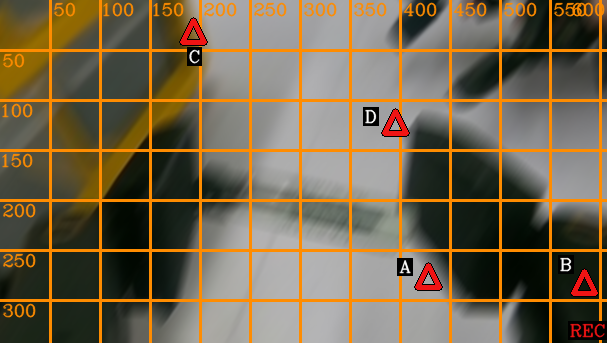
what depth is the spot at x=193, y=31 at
12.5 inches.
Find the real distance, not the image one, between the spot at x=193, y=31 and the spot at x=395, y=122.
6.6 inches.
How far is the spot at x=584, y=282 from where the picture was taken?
2.5 inches.
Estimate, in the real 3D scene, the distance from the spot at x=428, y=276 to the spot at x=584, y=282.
7.4 inches.
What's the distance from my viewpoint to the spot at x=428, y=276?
9.6 inches.
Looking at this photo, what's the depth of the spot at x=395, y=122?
12.8 inches.
